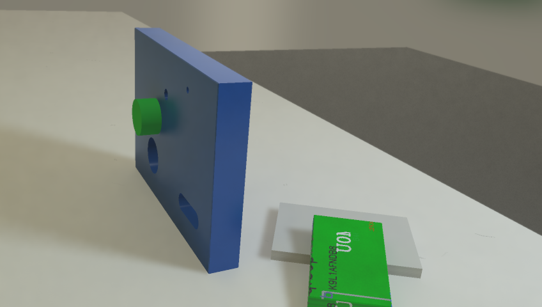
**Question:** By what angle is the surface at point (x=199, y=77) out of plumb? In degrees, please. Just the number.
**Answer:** 0

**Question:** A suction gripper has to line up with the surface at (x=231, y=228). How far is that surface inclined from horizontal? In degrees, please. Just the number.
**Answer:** 90

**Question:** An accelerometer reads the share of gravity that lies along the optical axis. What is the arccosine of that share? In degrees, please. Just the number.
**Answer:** 69

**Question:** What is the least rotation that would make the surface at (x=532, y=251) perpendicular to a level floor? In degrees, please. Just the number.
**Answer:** 90

